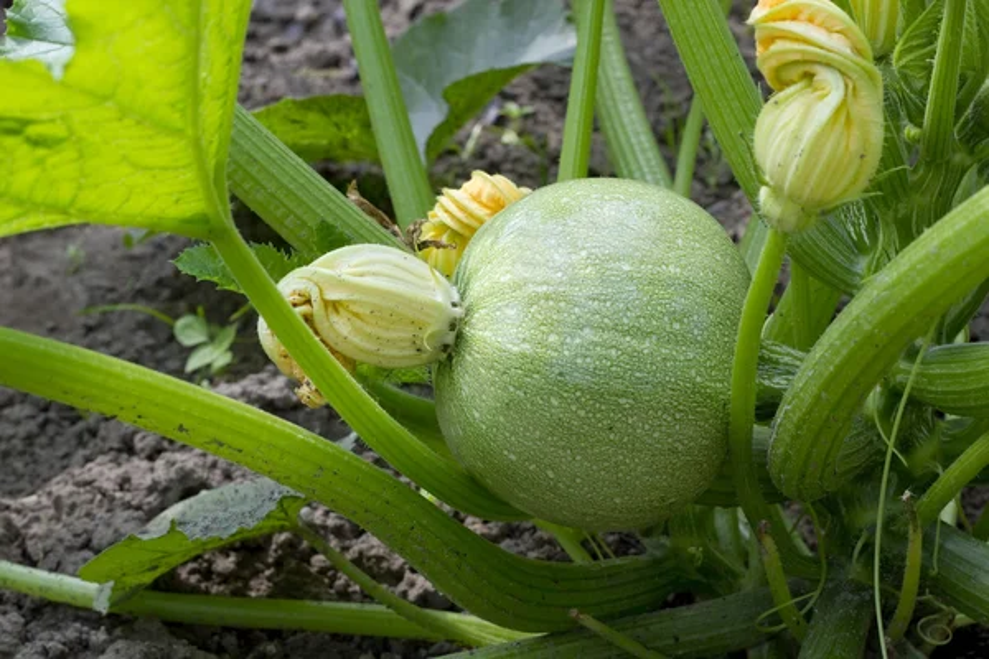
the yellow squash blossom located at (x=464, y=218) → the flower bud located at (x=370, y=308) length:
3.5in
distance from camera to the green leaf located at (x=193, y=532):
29.3in
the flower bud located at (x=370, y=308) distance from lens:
27.5in
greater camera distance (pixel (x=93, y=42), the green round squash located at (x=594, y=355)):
the green round squash located at (x=594, y=355)
